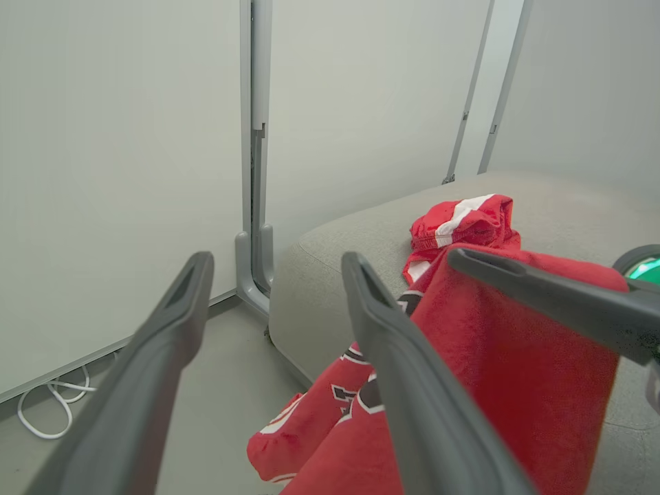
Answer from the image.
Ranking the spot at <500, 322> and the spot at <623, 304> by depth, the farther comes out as the spot at <500, 322>.
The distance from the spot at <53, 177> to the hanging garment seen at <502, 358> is 62.6 cm.
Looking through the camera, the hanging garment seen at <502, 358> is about 16.1 cm away.
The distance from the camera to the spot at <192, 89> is 59.5 cm.
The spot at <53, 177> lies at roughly 47.6 cm from the camera.
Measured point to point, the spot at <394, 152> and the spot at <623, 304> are 111.1 cm apart.
